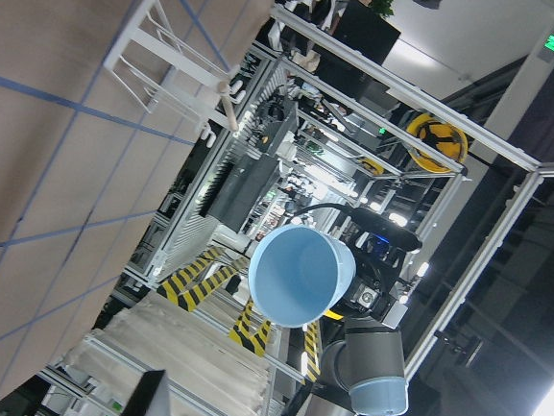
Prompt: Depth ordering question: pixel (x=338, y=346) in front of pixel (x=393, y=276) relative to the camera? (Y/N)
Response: N.

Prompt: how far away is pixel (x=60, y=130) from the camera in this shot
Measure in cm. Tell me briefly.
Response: About 64.2 centimeters.

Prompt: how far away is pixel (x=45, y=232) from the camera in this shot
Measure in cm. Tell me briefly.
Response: Close to 77.8 centimeters.

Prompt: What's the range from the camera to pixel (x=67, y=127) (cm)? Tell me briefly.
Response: Somewhere near 65.5 centimeters.

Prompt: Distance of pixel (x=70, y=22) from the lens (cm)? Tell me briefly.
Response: Looks like 53.6 centimeters.

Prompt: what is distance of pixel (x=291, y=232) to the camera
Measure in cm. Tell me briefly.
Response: Maybe 45.7 centimeters.

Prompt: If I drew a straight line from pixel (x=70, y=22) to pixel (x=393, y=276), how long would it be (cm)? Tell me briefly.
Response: About 49.2 centimeters apart.

